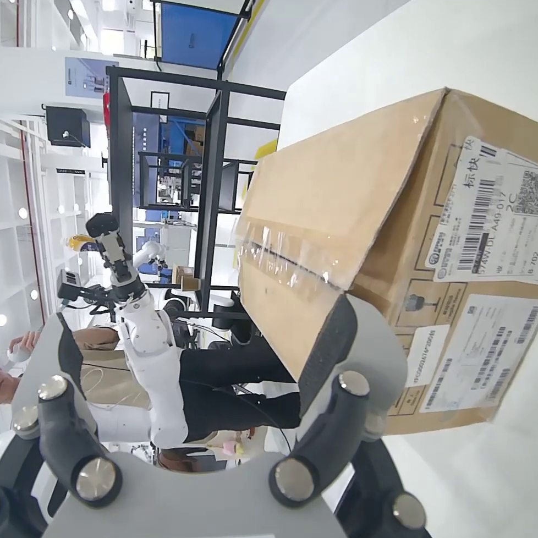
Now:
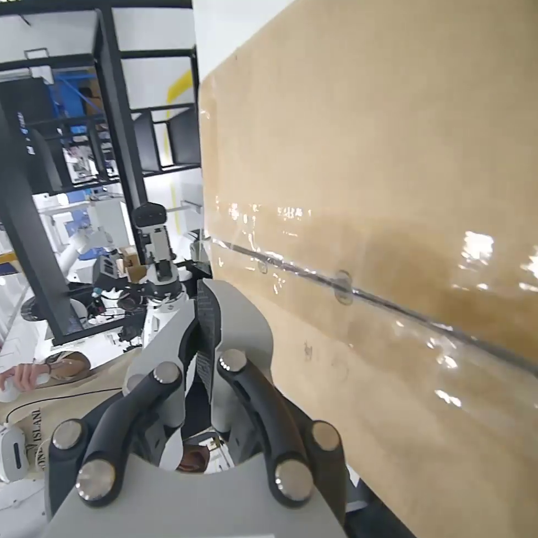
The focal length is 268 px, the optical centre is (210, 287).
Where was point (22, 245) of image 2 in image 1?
hidden
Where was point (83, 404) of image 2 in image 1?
[115, 368]
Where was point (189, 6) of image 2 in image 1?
[282, 98]
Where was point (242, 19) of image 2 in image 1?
[310, 121]
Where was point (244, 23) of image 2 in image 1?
[311, 124]
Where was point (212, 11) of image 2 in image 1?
[295, 110]
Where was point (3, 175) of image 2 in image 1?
[122, 183]
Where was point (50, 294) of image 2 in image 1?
hidden
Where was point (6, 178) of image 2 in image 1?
[123, 185]
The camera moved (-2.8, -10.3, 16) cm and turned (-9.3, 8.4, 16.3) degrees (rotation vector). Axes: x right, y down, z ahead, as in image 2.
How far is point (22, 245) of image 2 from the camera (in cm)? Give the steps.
Same point in image 1: hidden, so can't triangulate
Depth ≈ 65.2 cm
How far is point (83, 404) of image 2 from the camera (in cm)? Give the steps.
Same point in image 1: (115, 368)
Lens distortion: small
With the camera's turn undone = (115, 368) rotated by (9.3, -8.4, -16.3) degrees = (95, 355)
Parallax in y = 355 − 404 = -49 px
Pixels from centre = 355 − 287 = 68 px
Depth = (focal length × move down − pixels from centre × move ahead) / parallax = (268 × (-10.3) − 68 × 16) / (-49) = (-2760.4 − 1088) / (-49) = -3848.4 / (-49) = 78.5 cm
